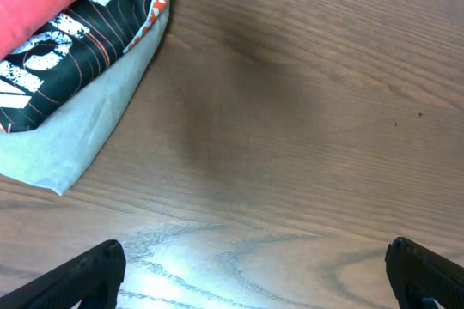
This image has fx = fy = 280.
Should the end effector go left or right so it's aligned with the fabric located at (43,157)? Tell me briefly.
Answer: Should be left.
Tell me the along-axis distance from the gripper's tips to the fabric located at (43,157). (Unit: cm) Round it. Tell me briefly.
Answer: 14 centimetres from the fingertips.
